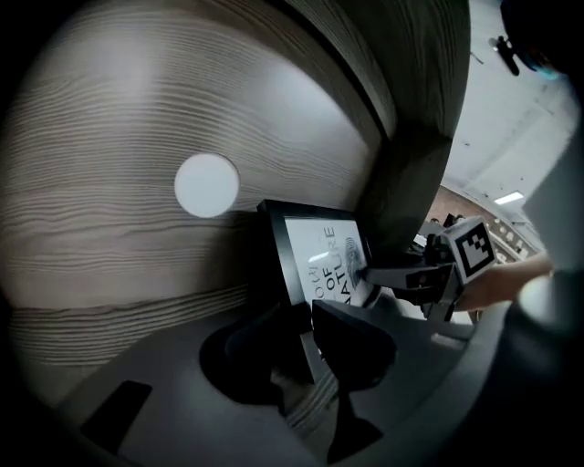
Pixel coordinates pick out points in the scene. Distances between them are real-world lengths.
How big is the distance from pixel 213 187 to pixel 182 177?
2.2 cm

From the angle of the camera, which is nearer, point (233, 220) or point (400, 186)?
point (233, 220)

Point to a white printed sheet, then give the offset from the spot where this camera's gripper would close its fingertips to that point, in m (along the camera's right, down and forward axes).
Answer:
(322, 259), offset (0.019, -0.028, 0.016)

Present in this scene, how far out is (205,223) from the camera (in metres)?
0.098

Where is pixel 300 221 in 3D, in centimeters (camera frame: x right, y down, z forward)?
(0.6, -1.0, 12.0)

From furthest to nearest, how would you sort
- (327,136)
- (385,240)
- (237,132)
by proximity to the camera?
(385,240) > (327,136) > (237,132)

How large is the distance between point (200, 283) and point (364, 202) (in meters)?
0.329

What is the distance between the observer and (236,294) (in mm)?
150

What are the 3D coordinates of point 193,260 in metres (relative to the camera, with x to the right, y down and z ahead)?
(-0.086, 0.024, 0.103)

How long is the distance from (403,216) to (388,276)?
14.9 cm

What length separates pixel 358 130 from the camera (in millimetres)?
164

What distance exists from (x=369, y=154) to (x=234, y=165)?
0.238 meters

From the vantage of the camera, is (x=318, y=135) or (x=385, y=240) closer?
(x=318, y=135)

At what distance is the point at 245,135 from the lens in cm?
8.7

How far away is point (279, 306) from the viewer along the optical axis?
9.4cm

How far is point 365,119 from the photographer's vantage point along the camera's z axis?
16.0cm

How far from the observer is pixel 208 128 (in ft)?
0.224

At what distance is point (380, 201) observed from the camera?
26.5 centimetres
